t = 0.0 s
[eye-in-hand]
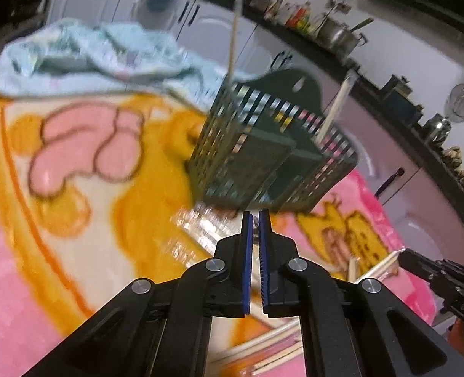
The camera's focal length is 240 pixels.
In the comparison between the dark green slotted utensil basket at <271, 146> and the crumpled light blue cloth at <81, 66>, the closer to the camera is the dark green slotted utensil basket.
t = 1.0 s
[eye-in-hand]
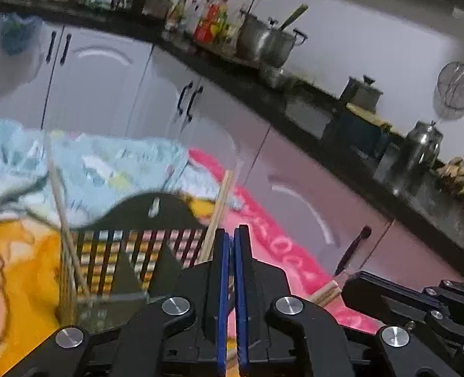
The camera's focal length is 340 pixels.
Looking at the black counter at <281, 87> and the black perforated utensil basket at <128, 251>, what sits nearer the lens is the black perforated utensil basket.
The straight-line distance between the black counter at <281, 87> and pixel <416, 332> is 967 mm.
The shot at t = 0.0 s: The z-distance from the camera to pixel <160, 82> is 361 mm.
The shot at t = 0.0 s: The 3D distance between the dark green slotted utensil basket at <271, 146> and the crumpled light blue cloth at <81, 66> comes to 332 mm.
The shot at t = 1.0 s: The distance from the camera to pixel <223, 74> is 970 mm.
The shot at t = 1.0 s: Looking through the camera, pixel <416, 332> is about 130 mm away.
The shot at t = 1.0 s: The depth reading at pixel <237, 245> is 112 mm.
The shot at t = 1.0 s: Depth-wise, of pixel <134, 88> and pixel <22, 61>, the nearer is pixel <22, 61>.
